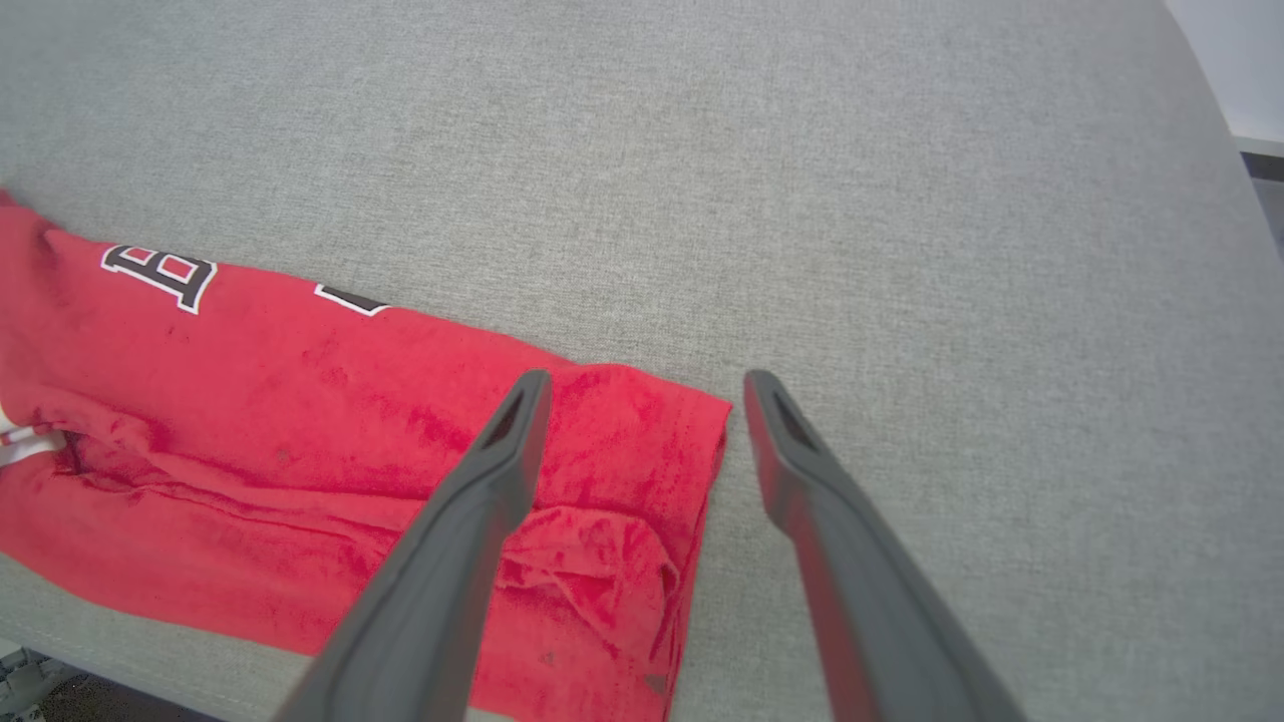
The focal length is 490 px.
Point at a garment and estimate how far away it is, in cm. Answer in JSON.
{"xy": [269, 404], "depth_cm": 19.2}
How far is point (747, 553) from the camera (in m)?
0.18
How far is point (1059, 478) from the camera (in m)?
0.18
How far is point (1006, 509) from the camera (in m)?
0.18
